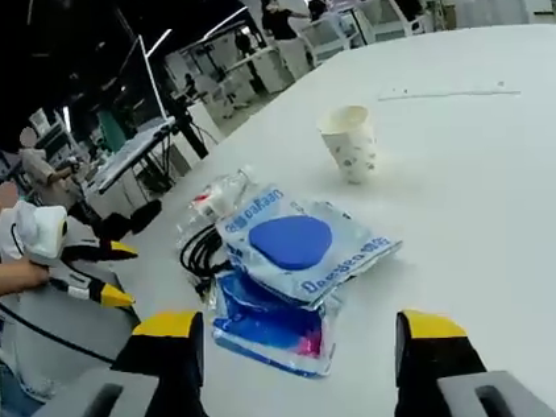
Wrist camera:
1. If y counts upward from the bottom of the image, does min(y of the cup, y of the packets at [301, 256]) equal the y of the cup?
no
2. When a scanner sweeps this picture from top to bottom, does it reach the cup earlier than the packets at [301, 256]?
yes
